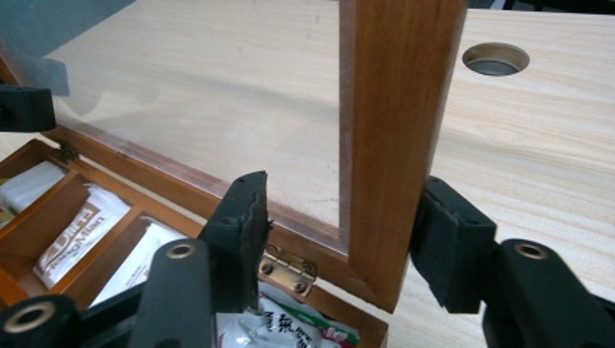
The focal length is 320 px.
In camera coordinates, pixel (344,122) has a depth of 6.9 centimeters.
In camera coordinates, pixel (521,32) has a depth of 28.1 centimeters.
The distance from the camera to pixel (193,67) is 8.7 centimeters.
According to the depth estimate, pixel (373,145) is 6.5 centimeters from the camera.
